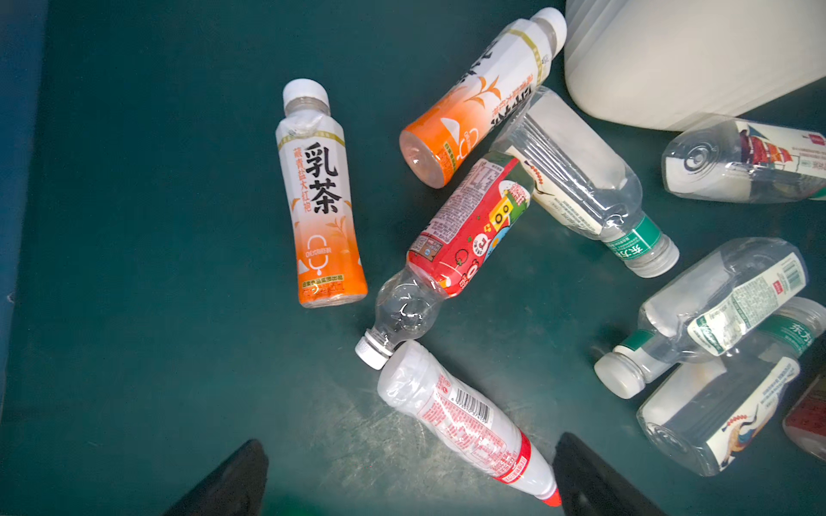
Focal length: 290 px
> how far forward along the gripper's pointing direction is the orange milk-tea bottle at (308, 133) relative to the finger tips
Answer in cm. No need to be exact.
Looks like 21 cm.
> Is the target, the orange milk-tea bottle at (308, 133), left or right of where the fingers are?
Left for the orange milk-tea bottle at (308, 133).
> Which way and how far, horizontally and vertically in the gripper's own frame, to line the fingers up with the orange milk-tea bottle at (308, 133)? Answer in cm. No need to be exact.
Move the gripper 8 cm to the left and 8 cm up.
